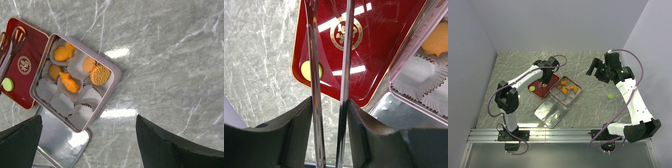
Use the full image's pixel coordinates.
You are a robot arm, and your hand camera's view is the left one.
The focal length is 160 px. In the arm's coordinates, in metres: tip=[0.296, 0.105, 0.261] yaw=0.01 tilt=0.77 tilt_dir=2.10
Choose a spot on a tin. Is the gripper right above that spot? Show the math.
Tin: at (117, 77)
Spot straight below the gripper: (140, 84)
Gap right in the image ≈ -0.042 m
Gap up in the image ≈ 0.017 m
Image right, in the arm's axes = (cos(yaw), sin(yaw)) = (cos(0.01), sin(0.01)) = (1.000, 0.010)
Image up, in the arm's axes = (-sin(yaw), cos(yaw)) = (-0.010, 1.000)
Move = gap right × image right + gap up × image up = -0.042 × (1.000, 0.010) + 0.017 × (-0.010, 1.000) = (-0.042, 0.017) m
New position = tip + move = (0.296, 0.105) + (-0.042, 0.017) = (0.254, 0.122) m
Distance to move = √((-0.042)² + 0.017²) = 0.045 m
Lined up (within 0.02 m)? 0.045 ≥ 0.02, so no
